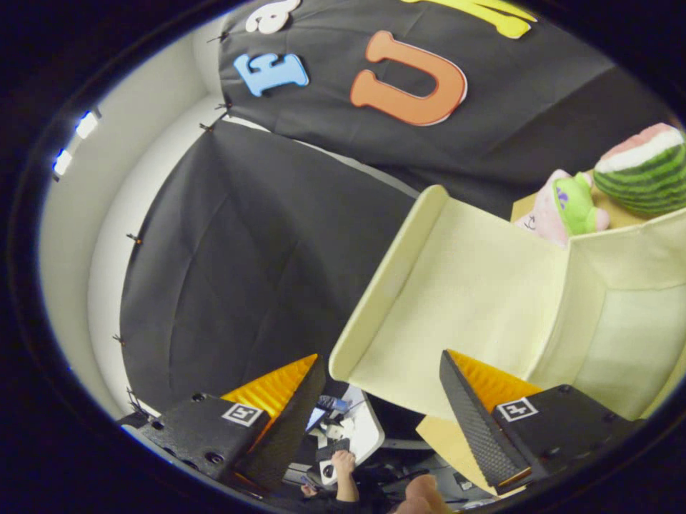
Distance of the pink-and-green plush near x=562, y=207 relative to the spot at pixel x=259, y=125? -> 118.1 cm.
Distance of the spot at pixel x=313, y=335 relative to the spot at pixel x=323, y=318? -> 8.9 cm.
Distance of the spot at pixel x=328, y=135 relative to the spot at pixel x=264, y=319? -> 84.0 cm.
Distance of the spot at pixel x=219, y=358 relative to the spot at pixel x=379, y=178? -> 107.7 cm.
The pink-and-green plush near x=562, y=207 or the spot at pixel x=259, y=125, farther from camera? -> The spot at pixel x=259, y=125.
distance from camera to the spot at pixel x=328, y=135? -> 78.0 cm.
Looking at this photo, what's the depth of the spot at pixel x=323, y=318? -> 83.5 cm.
